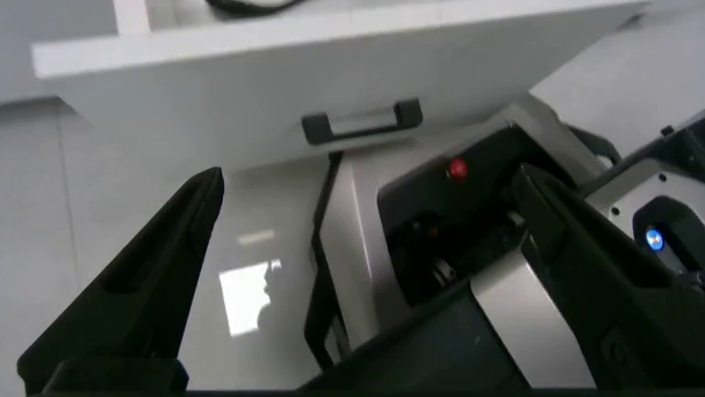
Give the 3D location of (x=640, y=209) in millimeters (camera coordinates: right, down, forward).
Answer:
(233, 9, 313)

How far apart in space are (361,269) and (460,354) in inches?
9.55

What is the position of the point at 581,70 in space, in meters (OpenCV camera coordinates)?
(0.506, -0.284, 0.857)

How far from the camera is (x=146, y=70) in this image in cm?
18.2

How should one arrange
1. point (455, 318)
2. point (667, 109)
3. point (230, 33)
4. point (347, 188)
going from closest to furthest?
1. point (230, 33)
2. point (455, 318)
3. point (347, 188)
4. point (667, 109)

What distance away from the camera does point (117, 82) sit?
184 millimetres

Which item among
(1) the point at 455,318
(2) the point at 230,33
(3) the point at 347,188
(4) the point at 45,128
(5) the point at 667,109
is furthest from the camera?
(5) the point at 667,109

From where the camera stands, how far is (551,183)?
0.371 ft

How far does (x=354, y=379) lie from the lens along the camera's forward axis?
0.257 metres

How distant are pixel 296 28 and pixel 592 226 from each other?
164mm

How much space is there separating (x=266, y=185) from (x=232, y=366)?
1.073 ft

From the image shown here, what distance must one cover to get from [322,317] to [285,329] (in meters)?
0.132

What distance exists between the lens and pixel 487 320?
0.905 feet

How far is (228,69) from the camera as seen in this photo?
20.1 centimetres

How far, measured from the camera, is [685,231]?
32.3cm

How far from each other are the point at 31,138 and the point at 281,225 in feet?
1.456

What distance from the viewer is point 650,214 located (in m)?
0.322

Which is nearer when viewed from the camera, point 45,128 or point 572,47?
point 572,47

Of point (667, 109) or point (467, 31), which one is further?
point (667, 109)

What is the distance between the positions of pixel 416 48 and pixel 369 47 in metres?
0.033

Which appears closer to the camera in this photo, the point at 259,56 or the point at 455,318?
the point at 259,56

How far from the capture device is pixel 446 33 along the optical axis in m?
0.227

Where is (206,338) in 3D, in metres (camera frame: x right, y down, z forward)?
(-0.258, 0.246, 0.660)
